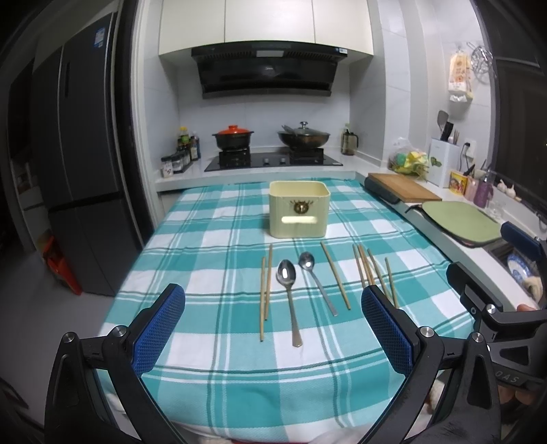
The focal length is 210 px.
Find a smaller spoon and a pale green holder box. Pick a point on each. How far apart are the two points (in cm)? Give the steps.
Smaller spoon: at (306, 261), depth ≈ 46.7 cm
Pale green holder box: at (299, 204), depth ≈ 52.9 cm
Gap across the image ≈ 13.5 cm
Depth gap = 52.9 - 46.7 = 6.2 cm
Straight-line distance = √(gap across the image² + depth gap²) = √(13.5² + 6.2²) = 14.9 cm
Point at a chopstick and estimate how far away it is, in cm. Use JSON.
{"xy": [323, 245], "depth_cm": 54.0}
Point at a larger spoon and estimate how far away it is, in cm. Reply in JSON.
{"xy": [285, 270], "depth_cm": 43.3}
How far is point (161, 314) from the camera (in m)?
0.081
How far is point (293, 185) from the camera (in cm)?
63.2
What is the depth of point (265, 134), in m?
1.423
